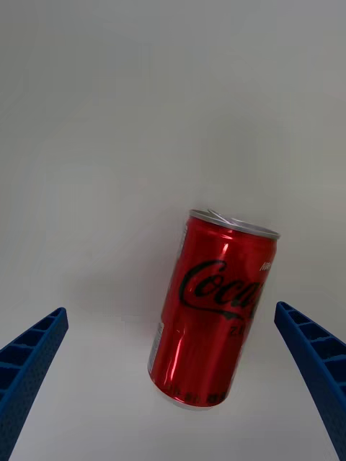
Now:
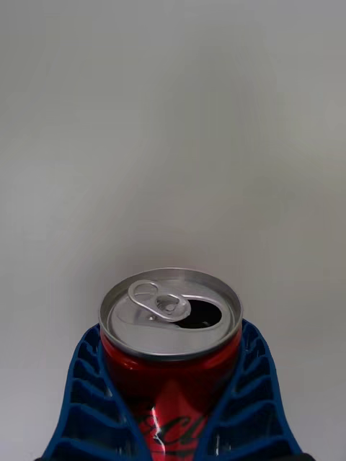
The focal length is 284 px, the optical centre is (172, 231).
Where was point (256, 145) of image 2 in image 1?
[301, 142]
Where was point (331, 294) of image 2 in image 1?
out of view
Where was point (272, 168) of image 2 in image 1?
[311, 161]
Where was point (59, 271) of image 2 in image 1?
[141, 217]
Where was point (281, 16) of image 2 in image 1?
[329, 51]
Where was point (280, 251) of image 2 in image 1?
[311, 229]
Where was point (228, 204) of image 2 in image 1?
[275, 184]
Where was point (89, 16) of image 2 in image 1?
[197, 37]
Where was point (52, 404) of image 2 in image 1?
[112, 333]
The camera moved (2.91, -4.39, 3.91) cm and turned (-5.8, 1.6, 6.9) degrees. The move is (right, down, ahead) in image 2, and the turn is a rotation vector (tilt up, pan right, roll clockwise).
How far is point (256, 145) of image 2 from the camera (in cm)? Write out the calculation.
Same point in image 1: (301, 142)
Lens distortion: small
Without the rotation = (301, 142) rotated by (5.8, -1.6, -6.9) degrees = (283, 96)
Disparity in y = 96 - 145 = -49 px
Pixels from centre = 96 - 231 = -135 px
Depth = (focal length * move down - pixels from centre * move ahead) / disparity = (284 * (-4.39) - (-135) * 3.91) / (-49) = (-1246.76 - (-527.85)) / (-49) = -718.91 / (-49) = 14.7 cm
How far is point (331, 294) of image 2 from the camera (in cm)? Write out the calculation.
Same point in image 1: out of view, so can't triangulate
Depth: about 17.5 cm
